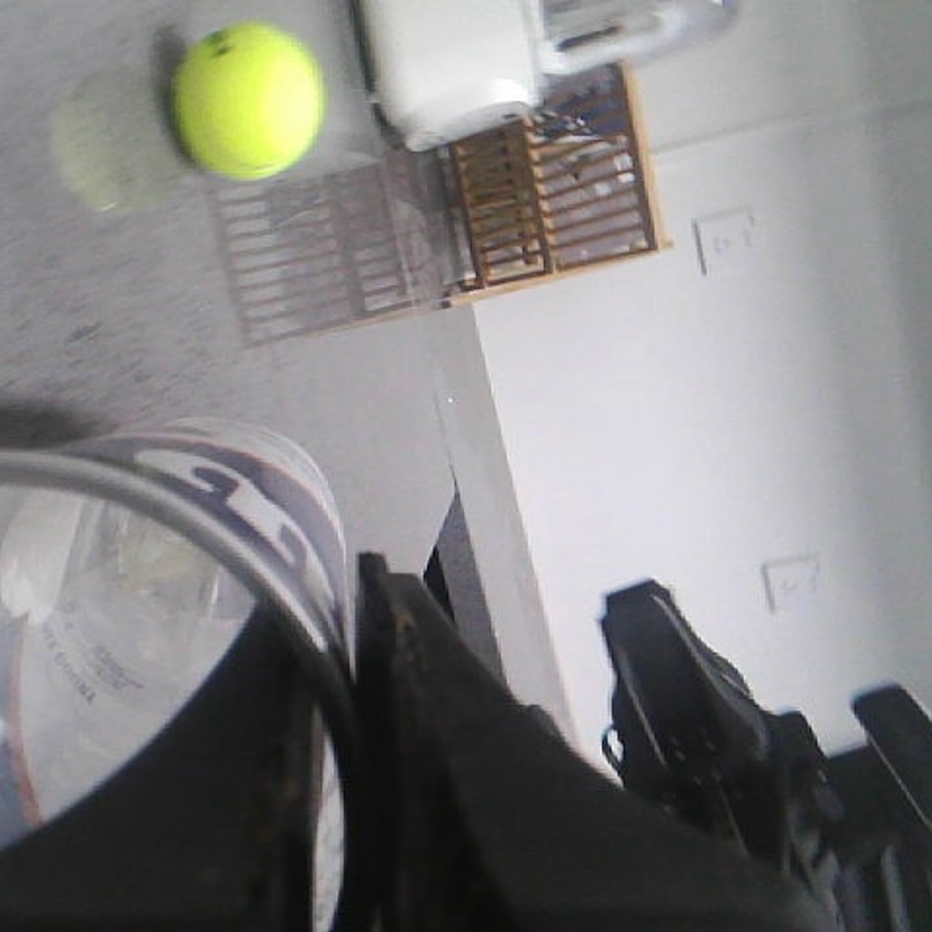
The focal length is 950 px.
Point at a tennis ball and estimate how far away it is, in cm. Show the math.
Position in the image: (249, 88)
Edge pixels: (173, 100), (323, 100)
Apparent size = 323 − 173 = 150 px
True size ≈ 6.3 cm
Distance from the camera = focal length × true size / apparent size = 950 × 6.3 / 150 = 39.9 cm
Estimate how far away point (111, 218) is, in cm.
32.9
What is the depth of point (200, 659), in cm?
21.2
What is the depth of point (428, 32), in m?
0.948
